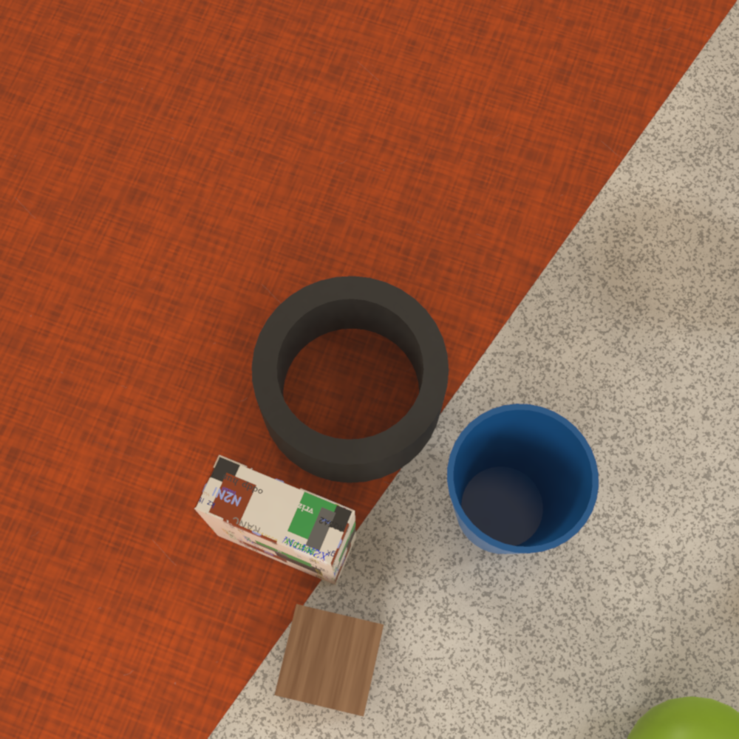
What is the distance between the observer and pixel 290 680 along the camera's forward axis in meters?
0.526

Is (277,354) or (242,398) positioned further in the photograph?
(242,398)

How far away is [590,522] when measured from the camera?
0.592 m

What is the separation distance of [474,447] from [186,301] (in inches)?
7.60

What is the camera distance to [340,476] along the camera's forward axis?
1.912 feet

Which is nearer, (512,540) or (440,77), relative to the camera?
(512,540)

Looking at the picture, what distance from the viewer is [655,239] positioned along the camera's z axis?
2.103 feet

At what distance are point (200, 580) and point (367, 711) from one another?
111 millimetres

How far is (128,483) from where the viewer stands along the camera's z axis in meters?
0.598

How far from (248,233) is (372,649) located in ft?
0.829

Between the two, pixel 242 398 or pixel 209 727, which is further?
pixel 242 398

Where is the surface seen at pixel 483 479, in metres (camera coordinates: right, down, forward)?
(0.062, 0.060, 0.595)

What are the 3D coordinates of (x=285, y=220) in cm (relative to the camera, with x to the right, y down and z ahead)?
(-4.9, -8.7, 64.4)

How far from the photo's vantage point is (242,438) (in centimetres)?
60.6

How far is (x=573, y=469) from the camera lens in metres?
0.537

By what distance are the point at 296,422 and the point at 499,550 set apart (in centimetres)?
12.1

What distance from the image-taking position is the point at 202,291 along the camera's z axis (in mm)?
631
